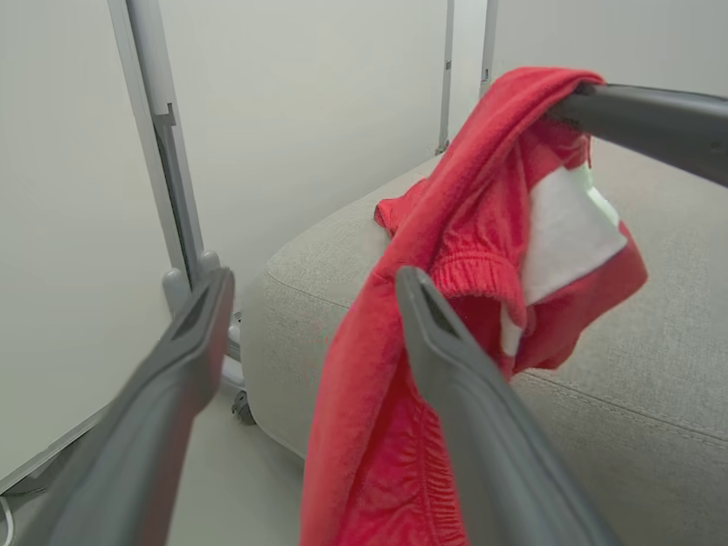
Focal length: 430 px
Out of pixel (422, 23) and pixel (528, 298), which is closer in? Pixel (528, 298)
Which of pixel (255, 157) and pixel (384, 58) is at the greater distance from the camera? Pixel (384, 58)
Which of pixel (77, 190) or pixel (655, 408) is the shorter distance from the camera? Pixel (655, 408)
